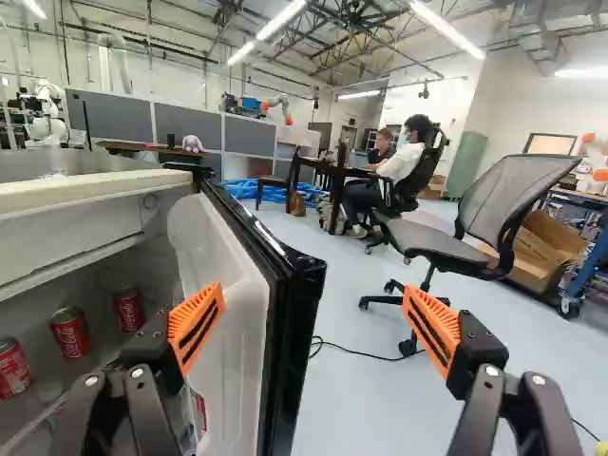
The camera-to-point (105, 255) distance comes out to forty-five centimetres.
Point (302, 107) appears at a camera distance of seven hundred twenty-six centimetres.
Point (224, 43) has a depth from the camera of five hundred ninety-nine centimetres.
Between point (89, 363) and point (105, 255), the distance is twenty-six centimetres.
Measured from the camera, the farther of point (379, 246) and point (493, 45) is point (493, 45).
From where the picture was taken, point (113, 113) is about two hundred fifty-six centimetres away.
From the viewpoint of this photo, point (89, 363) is forty-nine centimetres away.
